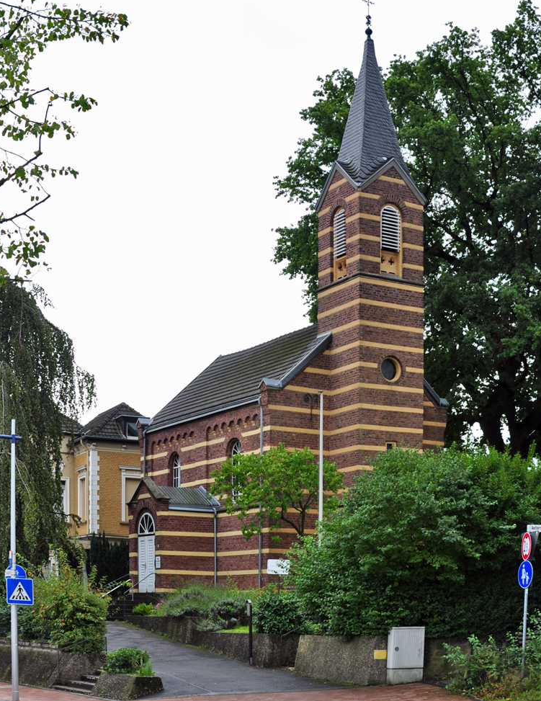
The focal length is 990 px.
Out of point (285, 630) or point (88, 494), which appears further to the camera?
point (88, 494)

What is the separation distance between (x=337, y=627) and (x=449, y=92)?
27060 millimetres

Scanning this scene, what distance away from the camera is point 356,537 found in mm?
23143

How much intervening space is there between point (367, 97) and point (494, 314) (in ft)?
33.8

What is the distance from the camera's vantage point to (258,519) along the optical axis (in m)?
34.4

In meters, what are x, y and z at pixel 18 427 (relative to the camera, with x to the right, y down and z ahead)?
(-7.25, 2.22, 28.59)

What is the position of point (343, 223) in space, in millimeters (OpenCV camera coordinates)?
(2864, -4989, 39182)

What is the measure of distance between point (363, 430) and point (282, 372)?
455 centimetres

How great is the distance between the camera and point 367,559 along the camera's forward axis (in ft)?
72.8

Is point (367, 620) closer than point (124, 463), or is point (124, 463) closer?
point (367, 620)

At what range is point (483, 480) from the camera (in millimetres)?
22685

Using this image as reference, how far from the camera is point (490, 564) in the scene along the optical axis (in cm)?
2222

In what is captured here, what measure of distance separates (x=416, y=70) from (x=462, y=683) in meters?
29.6

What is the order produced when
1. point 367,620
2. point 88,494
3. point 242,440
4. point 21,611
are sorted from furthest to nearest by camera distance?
point 88,494, point 242,440, point 21,611, point 367,620

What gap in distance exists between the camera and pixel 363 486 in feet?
78.9

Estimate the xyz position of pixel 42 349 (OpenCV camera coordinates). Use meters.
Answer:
(-7.12, -0.04, 31.00)

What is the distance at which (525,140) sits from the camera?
131 ft

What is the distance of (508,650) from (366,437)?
1602 cm

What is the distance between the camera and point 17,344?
30.3 m

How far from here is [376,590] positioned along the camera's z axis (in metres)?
22.7

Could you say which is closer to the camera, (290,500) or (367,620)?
(367,620)

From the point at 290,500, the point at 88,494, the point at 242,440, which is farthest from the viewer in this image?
the point at 88,494

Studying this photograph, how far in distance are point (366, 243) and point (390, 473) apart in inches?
619
